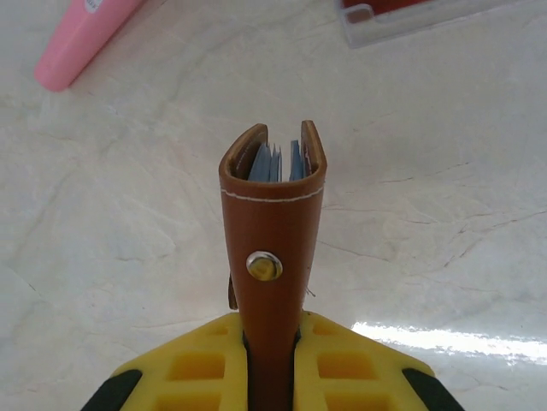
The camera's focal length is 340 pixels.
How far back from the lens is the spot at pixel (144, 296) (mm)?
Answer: Approximately 249 millimetres.
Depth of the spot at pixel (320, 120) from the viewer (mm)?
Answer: Approximately 185 millimetres.
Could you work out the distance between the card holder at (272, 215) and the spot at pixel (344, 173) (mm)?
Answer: Approximately 134 millimetres.
